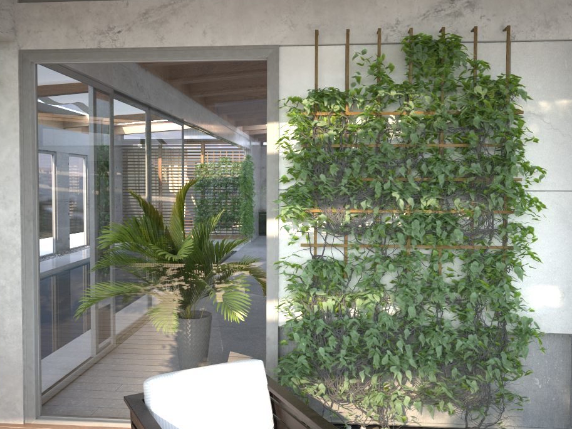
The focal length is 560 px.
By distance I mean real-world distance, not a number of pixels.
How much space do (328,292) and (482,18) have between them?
6.64ft

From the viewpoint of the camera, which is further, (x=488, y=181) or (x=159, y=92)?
(x=159, y=92)

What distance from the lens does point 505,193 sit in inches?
139

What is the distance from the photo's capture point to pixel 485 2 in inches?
141

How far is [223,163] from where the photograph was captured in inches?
150

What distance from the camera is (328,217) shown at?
11.9 ft

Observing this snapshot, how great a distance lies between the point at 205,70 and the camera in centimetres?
379

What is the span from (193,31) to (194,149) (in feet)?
2.60

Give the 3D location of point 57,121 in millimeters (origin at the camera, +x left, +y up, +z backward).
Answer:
(1615, 659, -3876)

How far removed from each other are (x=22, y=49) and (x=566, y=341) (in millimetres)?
4211

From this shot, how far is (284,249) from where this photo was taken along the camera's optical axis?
380 centimetres

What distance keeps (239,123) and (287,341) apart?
1552 mm

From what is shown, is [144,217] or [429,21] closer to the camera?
[429,21]

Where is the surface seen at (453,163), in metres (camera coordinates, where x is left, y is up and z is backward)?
(-1.06, 0.32, -3.53)

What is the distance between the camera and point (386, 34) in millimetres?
3637

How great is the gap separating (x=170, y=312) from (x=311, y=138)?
1558 mm

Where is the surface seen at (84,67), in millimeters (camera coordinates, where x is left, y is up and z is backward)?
(1409, 1027, -3842)

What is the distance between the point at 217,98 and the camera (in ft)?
12.4

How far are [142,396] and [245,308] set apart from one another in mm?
1162

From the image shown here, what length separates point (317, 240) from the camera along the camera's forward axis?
12.4 feet

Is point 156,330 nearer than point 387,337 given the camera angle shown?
No
